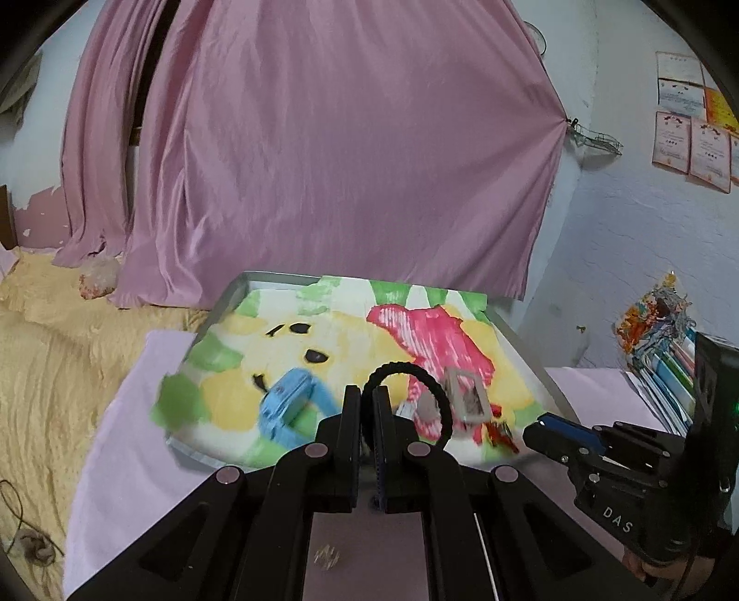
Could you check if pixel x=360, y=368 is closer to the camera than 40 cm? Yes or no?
yes

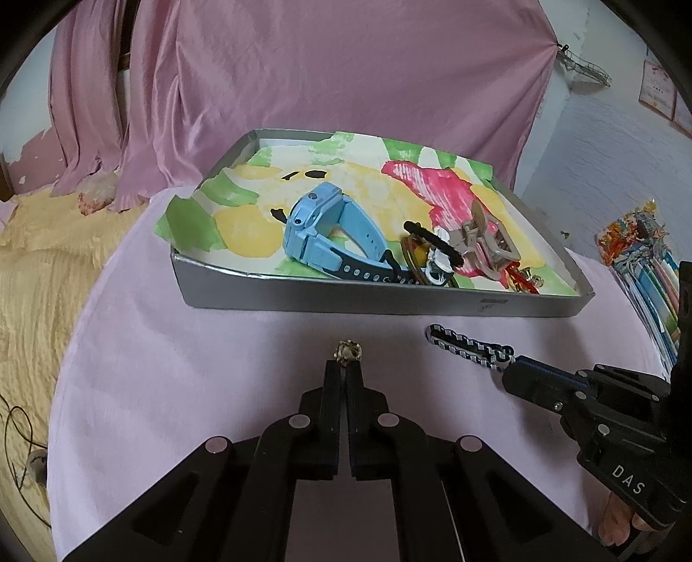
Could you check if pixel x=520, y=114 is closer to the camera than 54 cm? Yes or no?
no

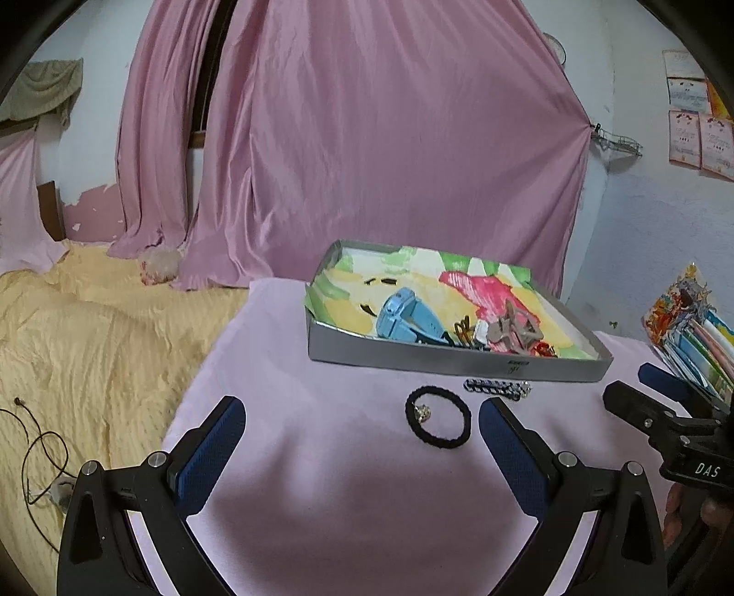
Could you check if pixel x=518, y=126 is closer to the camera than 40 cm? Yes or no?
no

